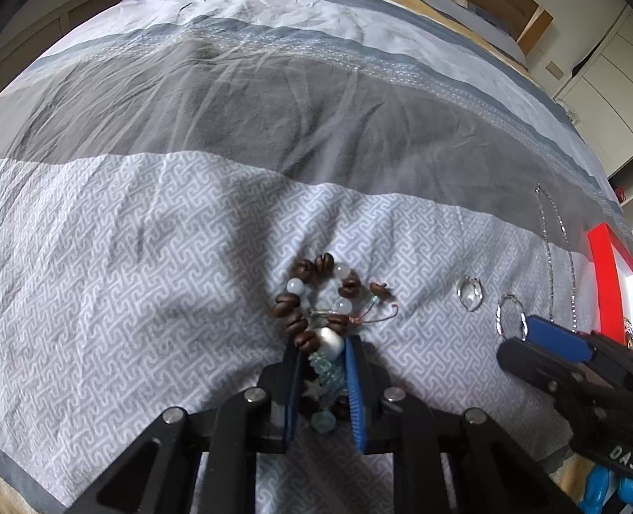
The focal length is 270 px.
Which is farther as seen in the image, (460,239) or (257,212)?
(460,239)

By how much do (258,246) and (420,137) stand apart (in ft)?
0.51

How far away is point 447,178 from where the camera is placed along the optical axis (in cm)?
16.9

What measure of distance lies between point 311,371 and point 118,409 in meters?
0.08

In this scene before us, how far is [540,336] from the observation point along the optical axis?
126 millimetres

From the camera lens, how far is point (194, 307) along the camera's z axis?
0.307 ft

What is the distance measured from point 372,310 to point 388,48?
34.8 cm

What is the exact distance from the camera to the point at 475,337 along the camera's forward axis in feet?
0.40

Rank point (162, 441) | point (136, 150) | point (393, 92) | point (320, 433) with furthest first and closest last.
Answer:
1. point (393, 92)
2. point (136, 150)
3. point (320, 433)
4. point (162, 441)

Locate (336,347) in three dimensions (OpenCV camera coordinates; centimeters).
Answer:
(0.8, 3.6, 10.3)

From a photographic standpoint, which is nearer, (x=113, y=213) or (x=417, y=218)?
(x=113, y=213)

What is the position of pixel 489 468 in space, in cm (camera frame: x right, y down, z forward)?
(4.2, 5.1, 4.0)

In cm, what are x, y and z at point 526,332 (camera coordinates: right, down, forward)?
(13.7, 4.7, 13.1)

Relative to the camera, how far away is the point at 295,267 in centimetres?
11.4

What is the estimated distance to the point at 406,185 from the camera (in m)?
0.15

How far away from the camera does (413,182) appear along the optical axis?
0.518ft

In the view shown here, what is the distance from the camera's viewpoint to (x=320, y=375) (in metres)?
0.10

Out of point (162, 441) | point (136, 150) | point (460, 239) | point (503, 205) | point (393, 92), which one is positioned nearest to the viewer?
point (162, 441)

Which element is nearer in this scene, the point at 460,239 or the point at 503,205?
the point at 460,239

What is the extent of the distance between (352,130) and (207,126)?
0.307 ft

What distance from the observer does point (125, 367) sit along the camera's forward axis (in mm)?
77

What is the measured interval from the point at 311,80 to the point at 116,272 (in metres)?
0.19

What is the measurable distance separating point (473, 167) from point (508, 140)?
0.13 meters
